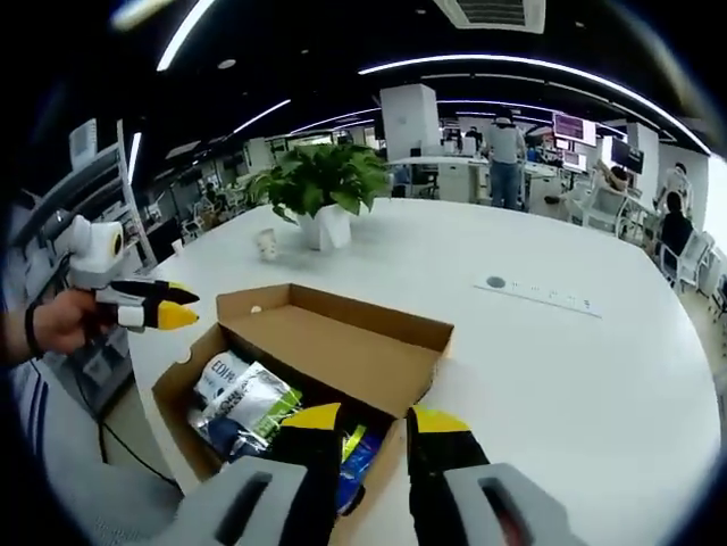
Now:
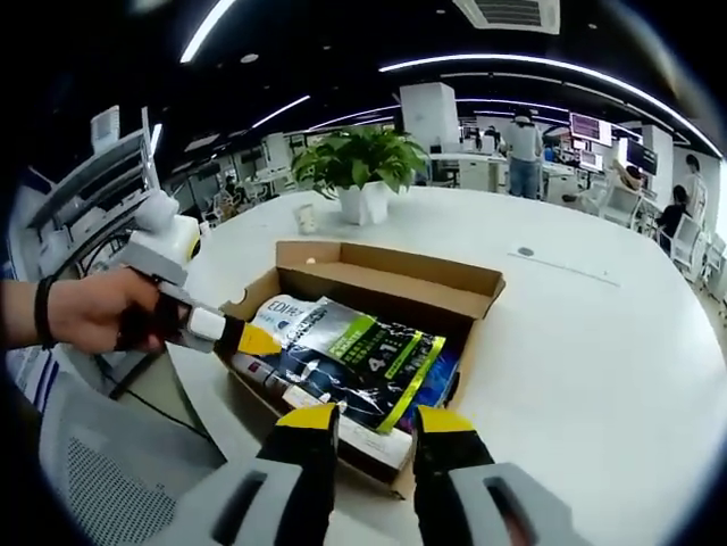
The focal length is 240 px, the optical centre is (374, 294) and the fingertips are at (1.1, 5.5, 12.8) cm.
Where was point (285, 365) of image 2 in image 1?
[219, 439]
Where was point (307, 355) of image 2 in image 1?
[235, 431]
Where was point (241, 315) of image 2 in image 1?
[186, 377]
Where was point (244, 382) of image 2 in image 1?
[198, 439]
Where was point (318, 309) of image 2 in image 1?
[249, 379]
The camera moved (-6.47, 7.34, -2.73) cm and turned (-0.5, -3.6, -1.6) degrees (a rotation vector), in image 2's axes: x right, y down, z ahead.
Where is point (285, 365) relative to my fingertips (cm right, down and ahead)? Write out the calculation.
Same point in image 1: (219, 439)
Lens distortion: too large to triangulate
Depth: about 21.0 cm
Right of the camera: about -8.4 cm
Down from the camera: about 6.7 cm
From the fingertips = (right, down, depth) - fingertips = (-8.4, 6.7, 21.0) - (1.1, 5.5, 12.8) = (-9.5, 1.2, 8.2) cm
Between the fingers? no
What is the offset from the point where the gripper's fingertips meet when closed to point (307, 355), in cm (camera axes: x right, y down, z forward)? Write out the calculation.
Same point in image 1: (235, 431)
Lens distortion: too large to triangulate
Depth: about 21.8 cm
Right of the camera: about -6.4 cm
Down from the camera: about 5.8 cm
From the fingertips = (right, down, depth) - fingertips = (-6.4, 5.8, 21.8) - (1.1, 5.5, 12.8) = (-7.5, 0.3, 9.0) cm
Between the fingers? no
